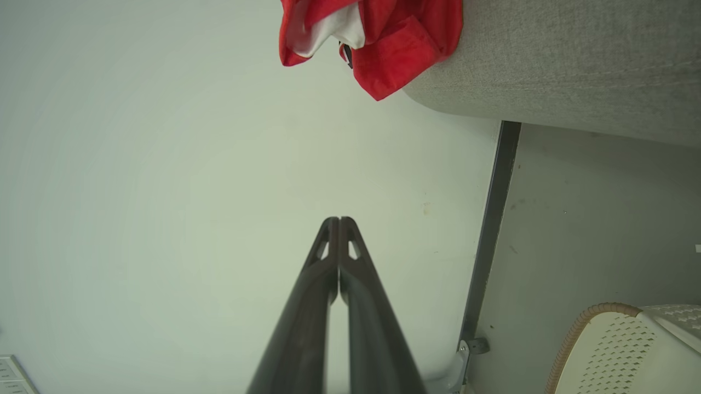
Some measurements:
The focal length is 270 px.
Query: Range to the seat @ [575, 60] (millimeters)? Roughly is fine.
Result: 142mm
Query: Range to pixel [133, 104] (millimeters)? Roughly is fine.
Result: 467mm
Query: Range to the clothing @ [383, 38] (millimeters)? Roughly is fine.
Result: 218mm
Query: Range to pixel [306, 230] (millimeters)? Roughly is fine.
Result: 625mm
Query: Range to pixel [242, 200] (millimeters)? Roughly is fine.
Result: 573mm
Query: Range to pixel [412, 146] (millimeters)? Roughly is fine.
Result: 568mm
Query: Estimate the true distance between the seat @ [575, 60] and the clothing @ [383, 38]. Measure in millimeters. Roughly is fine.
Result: 137mm
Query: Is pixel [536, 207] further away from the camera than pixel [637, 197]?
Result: yes
